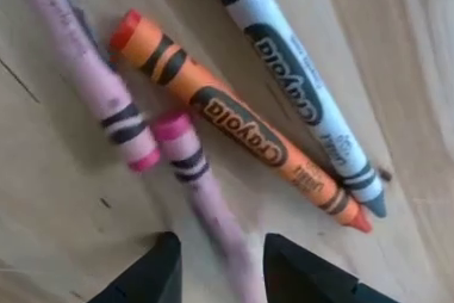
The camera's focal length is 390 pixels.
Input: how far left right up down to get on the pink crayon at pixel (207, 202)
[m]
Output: 0.006 m to the left, then 0.015 m up
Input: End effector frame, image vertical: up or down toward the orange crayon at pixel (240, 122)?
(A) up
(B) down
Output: A
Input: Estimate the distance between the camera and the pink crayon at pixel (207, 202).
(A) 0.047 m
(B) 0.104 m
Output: B
